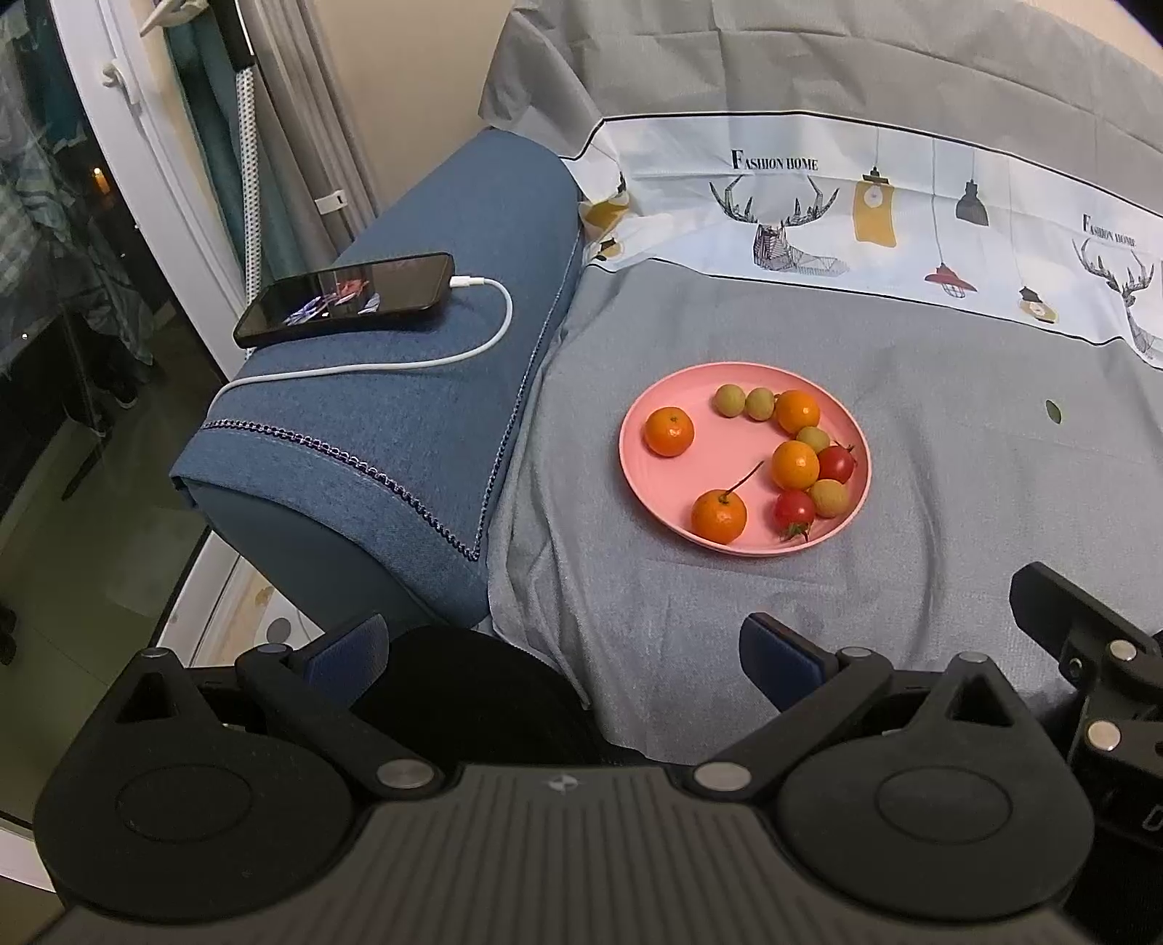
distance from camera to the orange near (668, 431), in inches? roughly 16.2 in
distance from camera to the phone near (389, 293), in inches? roughly 13.3 in
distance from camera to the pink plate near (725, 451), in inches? roughly 16.8 in
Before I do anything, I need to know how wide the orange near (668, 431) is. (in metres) roughly 0.040 m
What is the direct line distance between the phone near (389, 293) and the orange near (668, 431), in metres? roughly 0.230 m
